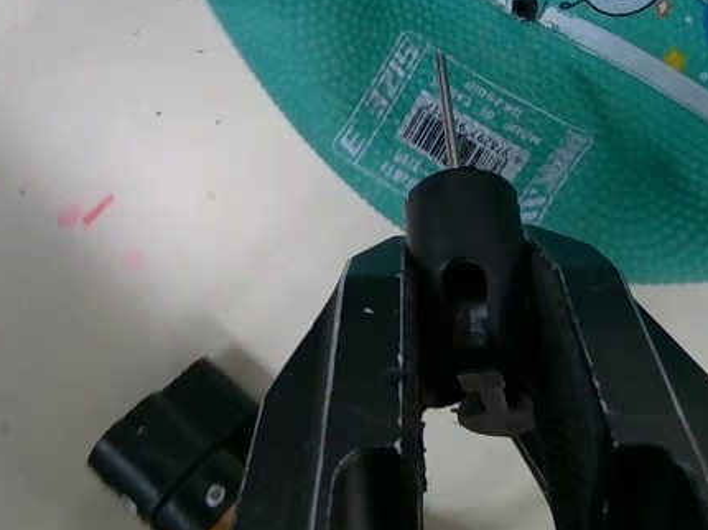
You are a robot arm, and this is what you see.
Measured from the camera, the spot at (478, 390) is 8.3 centimetres away.
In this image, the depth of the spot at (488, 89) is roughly 13.4 centimetres.
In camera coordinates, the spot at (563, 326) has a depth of 7.1 centimetres.
